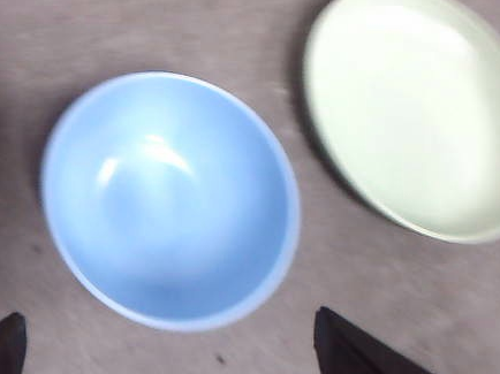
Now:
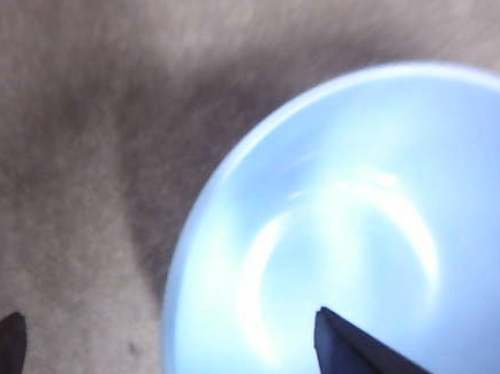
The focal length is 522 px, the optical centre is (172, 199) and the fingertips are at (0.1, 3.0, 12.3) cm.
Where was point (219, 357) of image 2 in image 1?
[85, 239]
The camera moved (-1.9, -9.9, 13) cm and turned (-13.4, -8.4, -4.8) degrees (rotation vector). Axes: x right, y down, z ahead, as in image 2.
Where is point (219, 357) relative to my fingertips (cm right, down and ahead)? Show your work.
Same point in image 1: (85, 239)
Lens distortion: small
With the camera's turn undone = (85, 239) rotated by (13.4, 8.4, 4.8) degrees = (164, 112)
Disparity in y = 112 − 357 = -245 px
Pixels from centre = 112 − 199 = -87 px
Depth = (focal length × move down − pixels from centre × move ahead) / disparity = (522 × (-9.9) − (-87) × 13) / (-245) = (-5167.8 − (-1131)) / (-245) = -4036.8 / (-245) = 16.5 cm
Right of the camera = (x − centre x) × depth / focal length = (219 − 172) × 16.5 / 522 = 1.5 cm
Down from the camera = (y − centre y) × depth / focal length = (357 − 199) × 16.5 / 522 = 5.0 cm
Offset = (right, down, depth) − fingertips = (1.5, 5.0, 16.5) − (0.1, 3.0, 12.3) = (1.4, 2.0, 4.2) cm
Between the fingers? no
